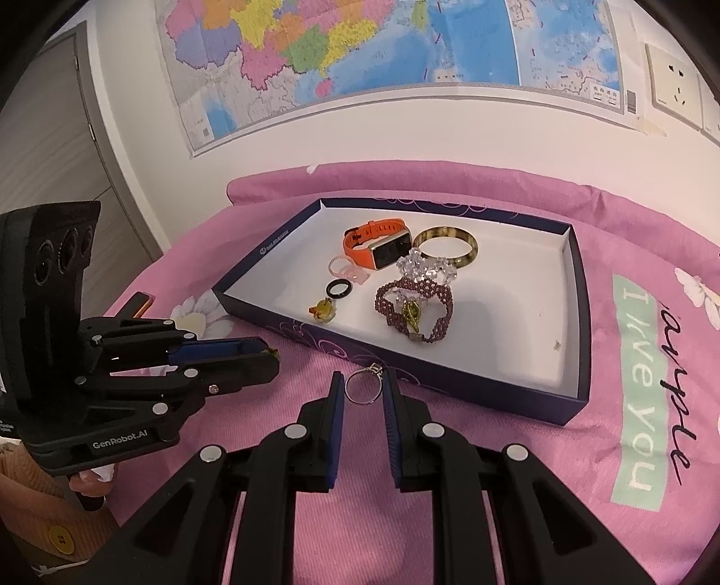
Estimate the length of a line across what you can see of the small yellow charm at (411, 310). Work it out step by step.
Actual size ≈ 2.0 cm
Opposite edges: (411, 300), (411, 328)
Size in the image = 328 − 300 = 28 px
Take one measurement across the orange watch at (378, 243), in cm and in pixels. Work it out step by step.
Actual size ≈ 6.0 cm
Opposite edges: (348, 256), (409, 231)
Size in the image = √((409 − 348)² + (256 − 231)²) = 66 px
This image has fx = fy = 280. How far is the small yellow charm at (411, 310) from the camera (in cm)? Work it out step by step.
Distance = focal length × actual size ÷ size in the image = 280 × 2.0 ÷ 28 = 20.0 cm
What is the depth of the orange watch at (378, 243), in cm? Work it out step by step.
Distance = focal length × actual size ÷ size in the image = 280 × 6.0 ÷ 66 = 25.5 cm
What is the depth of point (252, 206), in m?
0.449
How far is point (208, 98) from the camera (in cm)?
40.5
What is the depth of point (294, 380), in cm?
18.1
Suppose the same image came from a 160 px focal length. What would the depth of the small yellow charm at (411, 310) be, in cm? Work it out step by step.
Distance = focal length × actual size ÷ size in the image = 160 × 2.0 ÷ 28 = 11.4 cm
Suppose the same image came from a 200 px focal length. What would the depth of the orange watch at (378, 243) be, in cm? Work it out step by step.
Distance = focal length × actual size ÷ size in the image = 200 × 6.0 ÷ 66 = 18.2 cm
